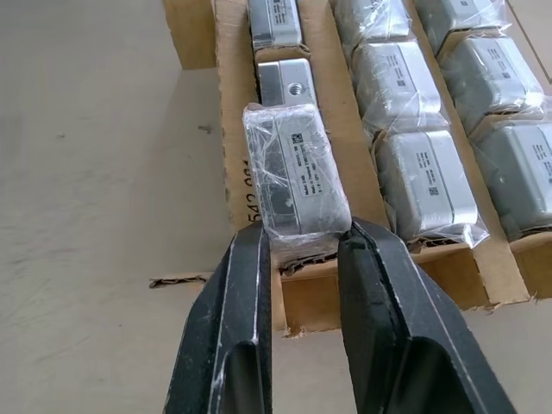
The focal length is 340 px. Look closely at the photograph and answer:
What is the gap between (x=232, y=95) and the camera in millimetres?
151

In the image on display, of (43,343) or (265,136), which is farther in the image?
(43,343)

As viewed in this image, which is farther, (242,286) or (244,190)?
(244,190)

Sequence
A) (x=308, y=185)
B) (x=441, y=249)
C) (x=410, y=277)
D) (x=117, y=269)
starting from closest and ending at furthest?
(x=410, y=277), (x=308, y=185), (x=441, y=249), (x=117, y=269)

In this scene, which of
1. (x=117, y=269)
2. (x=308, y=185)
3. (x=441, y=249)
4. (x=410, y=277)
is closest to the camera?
(x=410, y=277)

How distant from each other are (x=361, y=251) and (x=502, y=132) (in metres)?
0.094

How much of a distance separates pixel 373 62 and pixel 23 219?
0.582ft

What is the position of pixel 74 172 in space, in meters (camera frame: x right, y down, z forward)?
(-0.100, -0.017, 0.172)

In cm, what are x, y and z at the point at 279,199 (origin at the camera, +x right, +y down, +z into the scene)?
(0.2, -0.2, 9.3)

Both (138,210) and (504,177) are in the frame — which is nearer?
(504,177)

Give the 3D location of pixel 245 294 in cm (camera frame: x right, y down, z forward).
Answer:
(-0.5, 1.7, 6.5)

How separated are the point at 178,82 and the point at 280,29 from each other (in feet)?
0.230

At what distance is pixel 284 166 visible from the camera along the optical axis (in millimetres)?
97

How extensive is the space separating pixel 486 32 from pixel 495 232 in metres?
0.092

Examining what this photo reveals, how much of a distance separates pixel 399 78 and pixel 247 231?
0.097 meters

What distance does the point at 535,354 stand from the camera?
4.81 inches

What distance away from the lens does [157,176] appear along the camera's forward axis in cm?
17.0

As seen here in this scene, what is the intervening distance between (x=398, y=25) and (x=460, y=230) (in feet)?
0.323

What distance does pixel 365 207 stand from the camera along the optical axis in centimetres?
12.6

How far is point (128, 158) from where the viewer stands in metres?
0.175

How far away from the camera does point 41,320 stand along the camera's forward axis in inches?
5.63

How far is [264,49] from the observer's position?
152mm

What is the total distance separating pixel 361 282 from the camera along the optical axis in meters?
0.068
